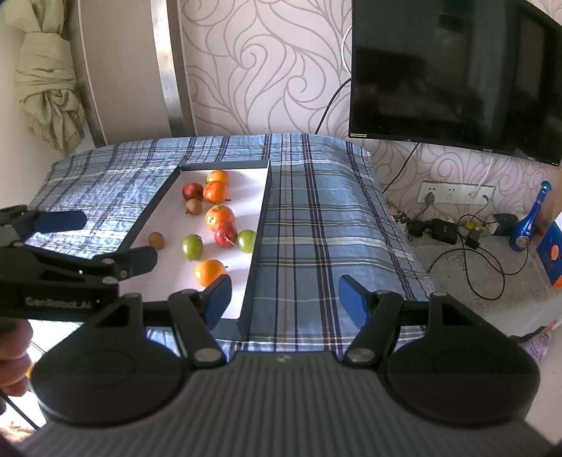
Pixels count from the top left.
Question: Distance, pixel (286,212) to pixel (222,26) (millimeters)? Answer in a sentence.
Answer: The actual distance between pixel (286,212) and pixel (222,26) is close to 544 millimeters.

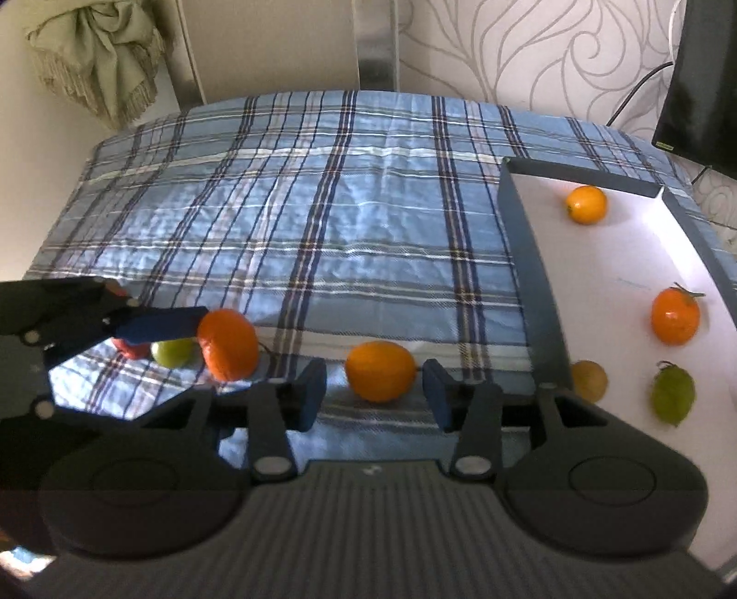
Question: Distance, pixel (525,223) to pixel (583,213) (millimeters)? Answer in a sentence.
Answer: The actual distance between pixel (525,223) and pixel (583,213) is close to 86 millimeters.

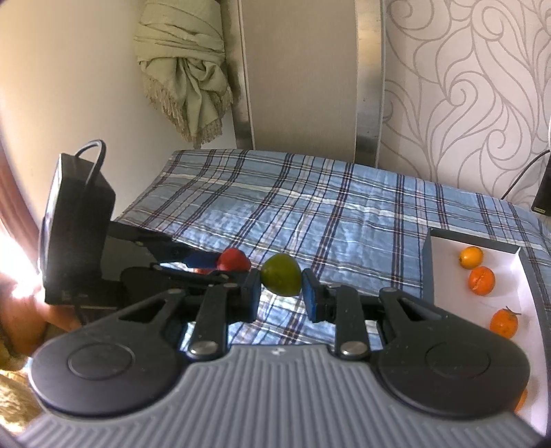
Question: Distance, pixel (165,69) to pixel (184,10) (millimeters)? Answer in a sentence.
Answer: The actual distance between pixel (165,69) and pixel (184,10) is close to 152 millimeters.

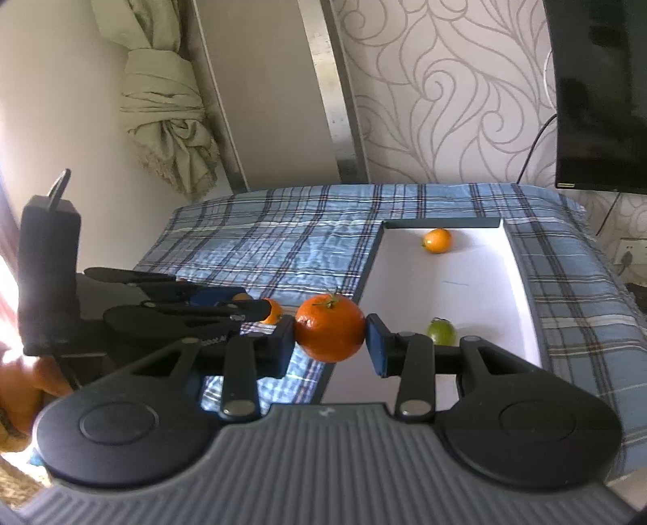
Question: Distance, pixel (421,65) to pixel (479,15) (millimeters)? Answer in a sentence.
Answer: The actual distance between pixel (421,65) and pixel (479,15) is close to 186 millimeters.

